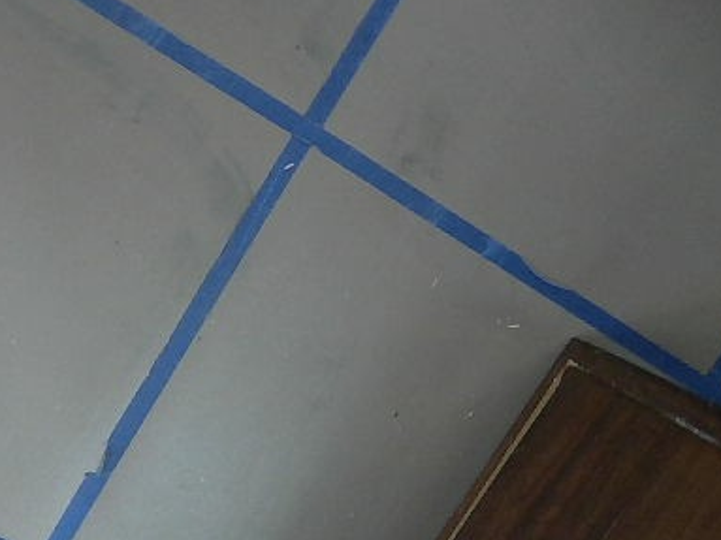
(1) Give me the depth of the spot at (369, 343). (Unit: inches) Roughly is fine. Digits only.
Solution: 16
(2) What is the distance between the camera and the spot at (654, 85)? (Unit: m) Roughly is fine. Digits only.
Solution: 0.42
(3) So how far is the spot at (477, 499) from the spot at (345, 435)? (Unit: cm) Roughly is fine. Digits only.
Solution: 7
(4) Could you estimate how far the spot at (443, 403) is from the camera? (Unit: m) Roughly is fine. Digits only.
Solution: 0.43
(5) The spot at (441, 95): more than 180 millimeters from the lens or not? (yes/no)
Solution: yes
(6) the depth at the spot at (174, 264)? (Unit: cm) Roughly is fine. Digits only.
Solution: 40
